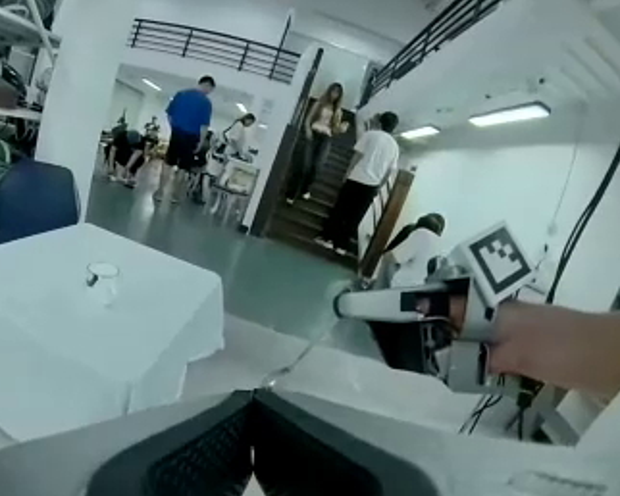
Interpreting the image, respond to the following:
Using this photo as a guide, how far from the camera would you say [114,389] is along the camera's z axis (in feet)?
1.436

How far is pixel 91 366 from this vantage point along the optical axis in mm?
431

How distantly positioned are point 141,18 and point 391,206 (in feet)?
24.964

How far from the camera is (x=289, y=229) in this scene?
366.0cm

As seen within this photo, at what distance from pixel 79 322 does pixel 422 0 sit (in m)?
8.101

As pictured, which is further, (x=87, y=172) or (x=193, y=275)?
(x=87, y=172)

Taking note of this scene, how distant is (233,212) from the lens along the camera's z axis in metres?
3.405

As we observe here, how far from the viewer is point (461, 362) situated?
0.817ft

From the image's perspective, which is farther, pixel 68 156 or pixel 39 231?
pixel 68 156

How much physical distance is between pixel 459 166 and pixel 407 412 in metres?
3.727

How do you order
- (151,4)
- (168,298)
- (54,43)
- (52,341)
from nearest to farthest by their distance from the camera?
(52,341), (168,298), (54,43), (151,4)

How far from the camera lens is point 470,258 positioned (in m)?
0.250

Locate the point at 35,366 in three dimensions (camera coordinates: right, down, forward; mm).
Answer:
(-571, 259, 423)

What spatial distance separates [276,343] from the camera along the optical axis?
1.618 metres

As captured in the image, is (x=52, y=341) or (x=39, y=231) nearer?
(x=52, y=341)

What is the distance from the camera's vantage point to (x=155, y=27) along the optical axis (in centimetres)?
543.7

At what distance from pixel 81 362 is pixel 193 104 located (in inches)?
130.03

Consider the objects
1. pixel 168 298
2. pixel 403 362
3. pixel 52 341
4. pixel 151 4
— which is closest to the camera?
pixel 403 362

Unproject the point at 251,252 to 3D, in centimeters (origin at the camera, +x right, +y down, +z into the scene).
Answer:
(-57.8, 4.8, 282.1)

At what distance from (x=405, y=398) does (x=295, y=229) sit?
243.9cm

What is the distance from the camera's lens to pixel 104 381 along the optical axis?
0.434 m

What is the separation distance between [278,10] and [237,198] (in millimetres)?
5300

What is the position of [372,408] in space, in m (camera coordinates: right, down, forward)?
(0.401, 0.968, 1.640)
